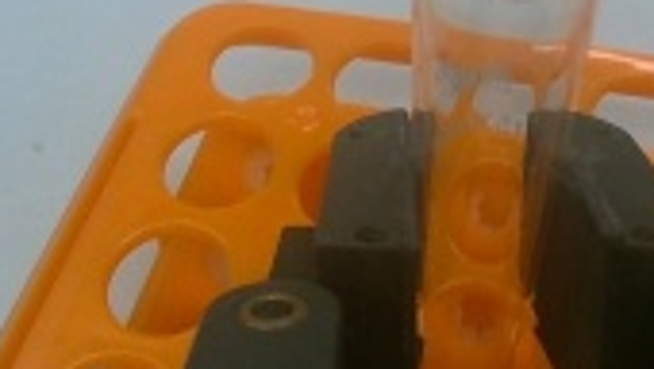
How much distance separates the camera from the spot at (582,324)? The spot at (582,324) sits about 79 mm away.
Looking at this photo, what's the depth of the spot at (190,217)? 131 mm, roughly.
Give the 3D distance separating the spot at (51,44) and the spot at (652,332). It's about 193 mm.
For this image, determine the depth of the spot at (51,44). Close to 231 mm.
Can you tell me whether the spot at (217,13) or the spot at (652,332) is closer to the camera? I'd say the spot at (652,332).
depth check: the spot at (498,309) vs the spot at (201,63), which is farther The spot at (201,63) is more distant.
Checking: how far is the spot at (498,309) from the spot at (582,324)? That's roughly 16 mm.
